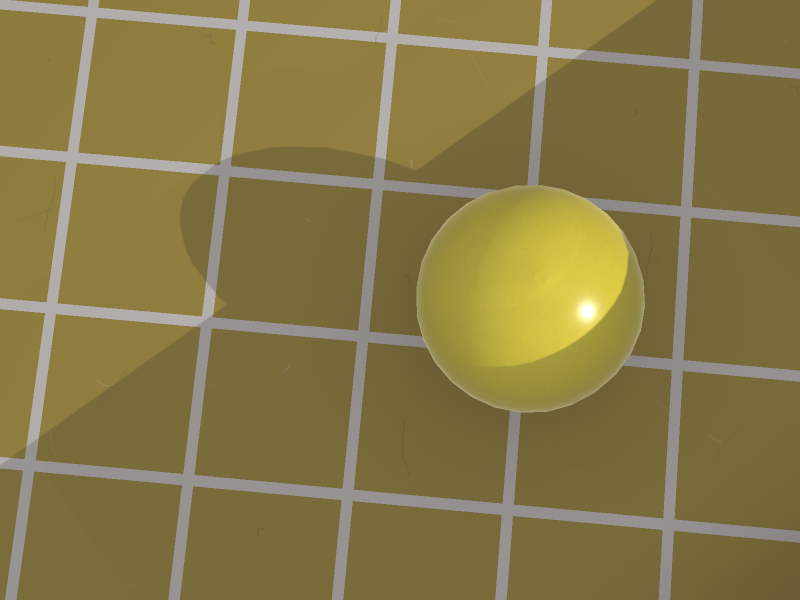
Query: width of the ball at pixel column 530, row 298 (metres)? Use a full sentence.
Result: Width-wise, the ball at pixel column 530, row 298 comes in at 0.055 m.
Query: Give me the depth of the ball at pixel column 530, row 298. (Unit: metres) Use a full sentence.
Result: The photo places the ball at pixel column 530, row 298 at a depth of 0.296 m.
